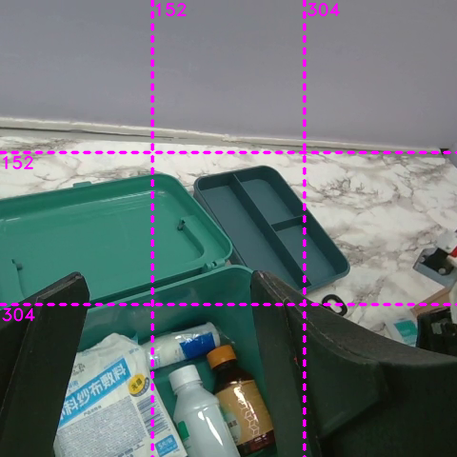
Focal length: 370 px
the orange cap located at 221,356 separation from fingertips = 25.6 centimetres
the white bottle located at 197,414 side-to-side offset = right by 1.7 centimetres
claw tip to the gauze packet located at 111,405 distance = 19.4 centimetres
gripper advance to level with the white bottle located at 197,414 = 0.7 centimetres
